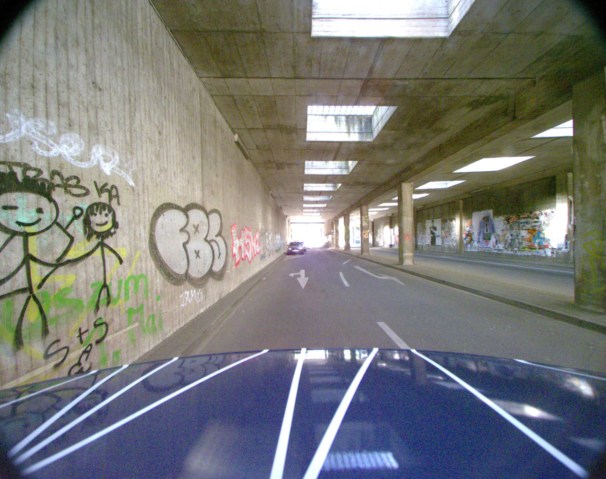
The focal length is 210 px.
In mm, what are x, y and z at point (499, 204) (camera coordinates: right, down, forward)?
(13176, -2547, 14381)

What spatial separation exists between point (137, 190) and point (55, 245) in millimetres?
1166

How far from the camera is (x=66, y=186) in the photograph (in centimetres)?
194

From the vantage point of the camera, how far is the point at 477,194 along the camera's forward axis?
15.9 meters

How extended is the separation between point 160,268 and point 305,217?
30.9 meters

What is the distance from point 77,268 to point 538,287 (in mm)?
10384

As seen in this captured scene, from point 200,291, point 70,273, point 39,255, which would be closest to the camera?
point 39,255

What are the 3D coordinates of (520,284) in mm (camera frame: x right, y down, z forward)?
(7096, 1385, 6987)

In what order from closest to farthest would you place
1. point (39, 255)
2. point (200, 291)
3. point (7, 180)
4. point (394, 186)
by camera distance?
point (7, 180)
point (39, 255)
point (200, 291)
point (394, 186)

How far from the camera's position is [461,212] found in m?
17.6

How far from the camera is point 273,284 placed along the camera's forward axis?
8.19m

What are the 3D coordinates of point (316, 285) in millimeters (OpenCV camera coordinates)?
(446, 1591, 7824)

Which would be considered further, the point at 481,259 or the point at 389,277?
the point at 481,259

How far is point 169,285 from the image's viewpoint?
337 centimetres

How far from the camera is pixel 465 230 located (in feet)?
57.1

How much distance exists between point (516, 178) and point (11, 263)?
61.9ft

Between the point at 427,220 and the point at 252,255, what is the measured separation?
67.8 ft

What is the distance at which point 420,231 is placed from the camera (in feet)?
79.3

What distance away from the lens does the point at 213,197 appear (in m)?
5.20

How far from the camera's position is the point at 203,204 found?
467cm

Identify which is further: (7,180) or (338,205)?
(338,205)

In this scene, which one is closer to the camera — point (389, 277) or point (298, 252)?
point (389, 277)

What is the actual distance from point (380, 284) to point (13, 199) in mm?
8024
